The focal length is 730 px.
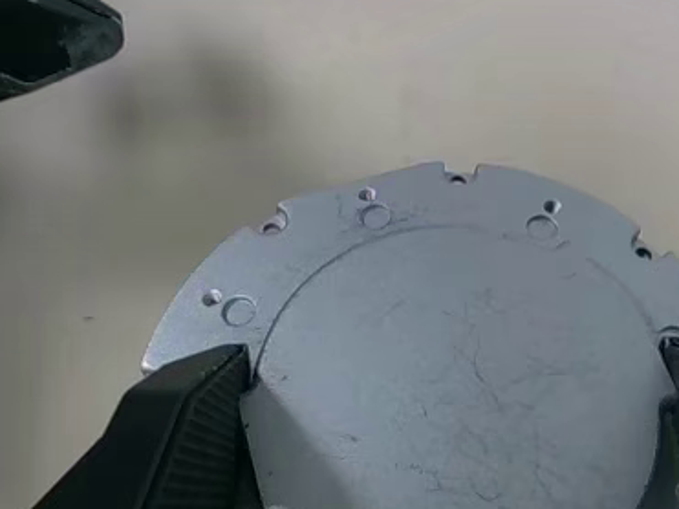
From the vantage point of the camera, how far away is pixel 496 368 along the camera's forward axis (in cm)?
9.5

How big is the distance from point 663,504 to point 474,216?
4.9 centimetres

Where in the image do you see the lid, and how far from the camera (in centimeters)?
(456, 416), 9.2 centimeters

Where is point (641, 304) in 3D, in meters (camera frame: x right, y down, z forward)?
(0.045, 0.007, 0.104)

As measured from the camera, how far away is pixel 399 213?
114mm

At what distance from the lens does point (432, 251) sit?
105 mm

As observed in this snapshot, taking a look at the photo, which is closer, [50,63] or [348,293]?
[348,293]

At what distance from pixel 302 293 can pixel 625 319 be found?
0.045 meters

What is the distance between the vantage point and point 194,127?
21.2 centimetres

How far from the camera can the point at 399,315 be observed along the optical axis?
0.100 metres

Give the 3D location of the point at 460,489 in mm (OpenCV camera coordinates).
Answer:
(15, 29, 87)

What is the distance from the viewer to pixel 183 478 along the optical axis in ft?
0.233

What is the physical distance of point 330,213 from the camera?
116 millimetres

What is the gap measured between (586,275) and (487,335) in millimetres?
18

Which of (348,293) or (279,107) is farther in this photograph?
(279,107)

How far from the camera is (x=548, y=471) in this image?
0.087 meters

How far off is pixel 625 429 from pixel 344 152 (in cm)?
12.5

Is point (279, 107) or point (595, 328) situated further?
point (279, 107)
